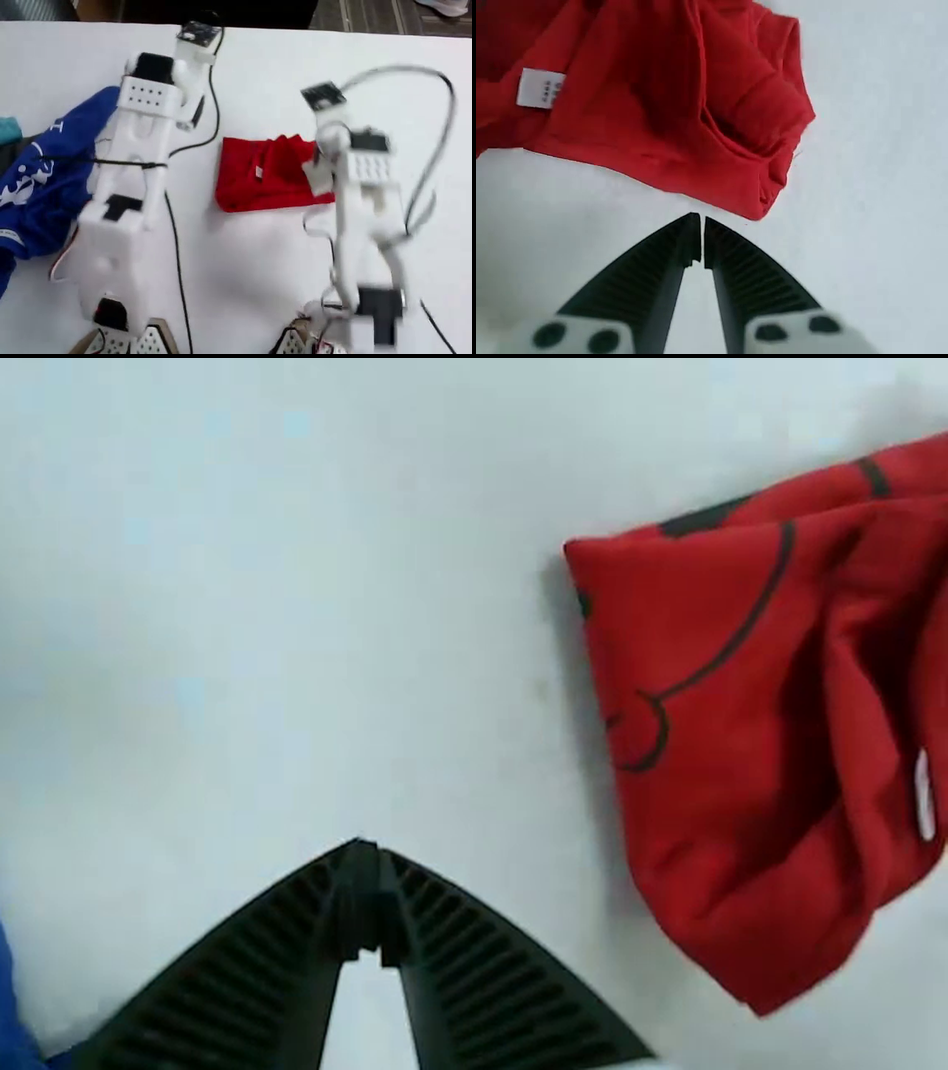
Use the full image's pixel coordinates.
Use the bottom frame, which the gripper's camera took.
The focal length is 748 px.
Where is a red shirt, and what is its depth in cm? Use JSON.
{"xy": [763, 741], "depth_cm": 20.6}
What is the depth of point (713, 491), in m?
0.199
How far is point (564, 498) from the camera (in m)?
0.200
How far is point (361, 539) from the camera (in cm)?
20.3
